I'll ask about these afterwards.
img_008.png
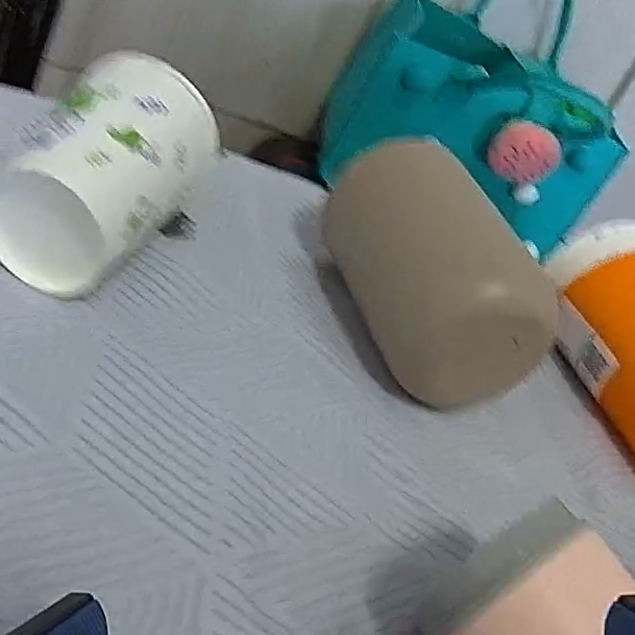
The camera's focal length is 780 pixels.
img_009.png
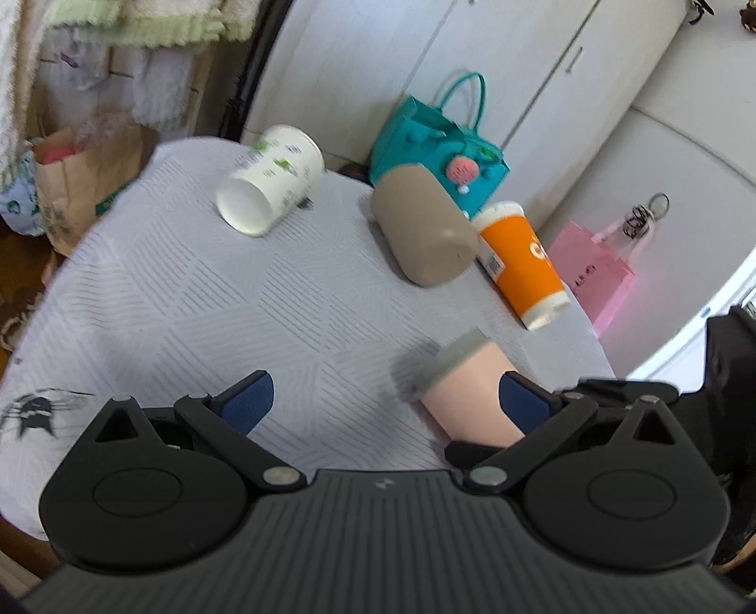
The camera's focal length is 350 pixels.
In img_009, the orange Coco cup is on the right.
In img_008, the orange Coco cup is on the right.
